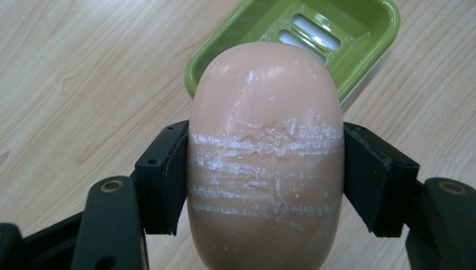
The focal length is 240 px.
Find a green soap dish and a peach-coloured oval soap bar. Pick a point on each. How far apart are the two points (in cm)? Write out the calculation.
Green soap dish: at (344, 30), depth ≈ 18.1 cm
Peach-coloured oval soap bar: at (265, 182), depth ≈ 7.2 cm
Gap in the image plane ≈ 11.6 cm
Depth gap = 18.1 - 7.2 = 10.9 cm
Straight-line distance = sqrt(gap in the image plane^2 + depth gap^2) = sqrt(11.6^2 + 10.9^2) = 15.9 cm
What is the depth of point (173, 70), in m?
0.199
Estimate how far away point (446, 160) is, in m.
0.167
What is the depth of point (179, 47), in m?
0.202
